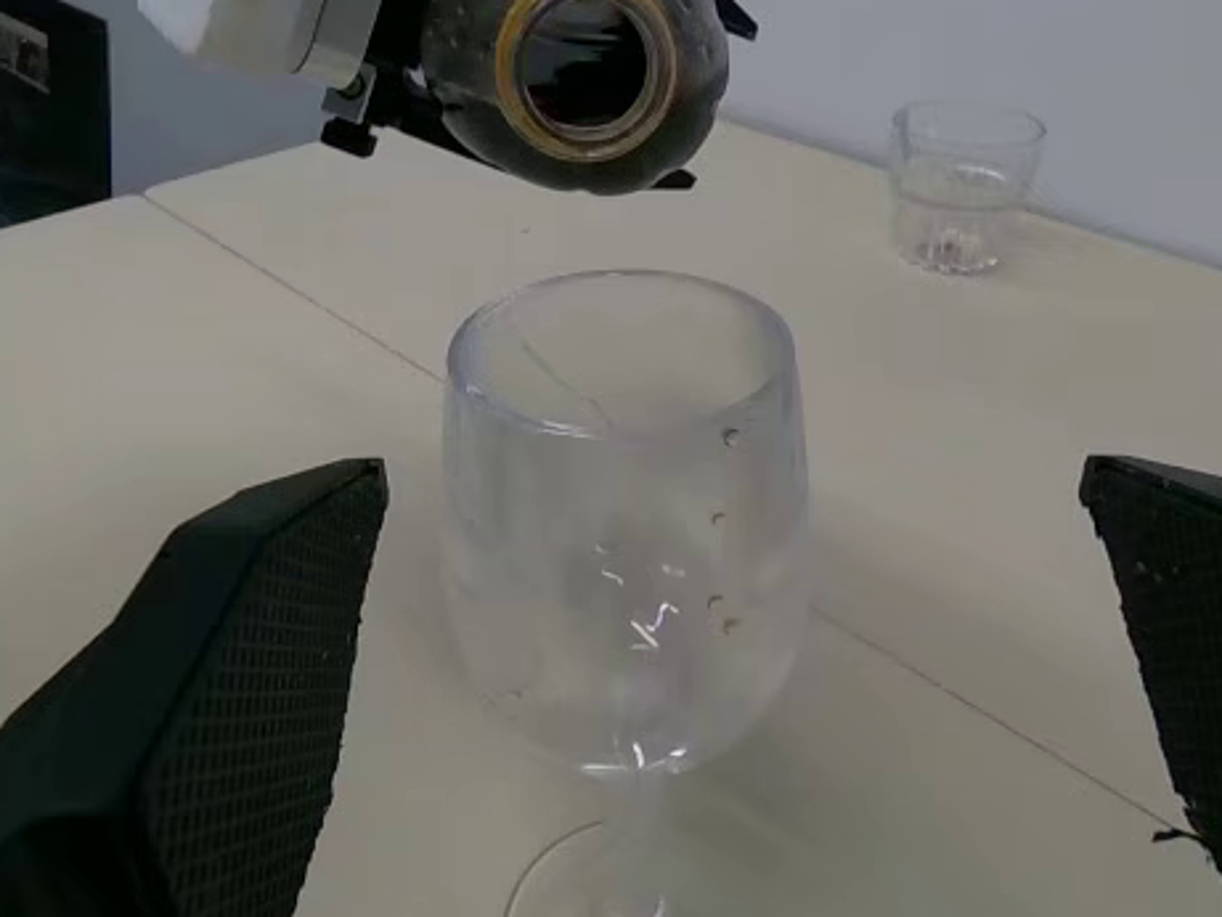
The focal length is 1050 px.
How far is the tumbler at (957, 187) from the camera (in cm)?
56.7
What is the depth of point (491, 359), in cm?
17.7
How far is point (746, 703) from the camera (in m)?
0.19
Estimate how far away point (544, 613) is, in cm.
17.1
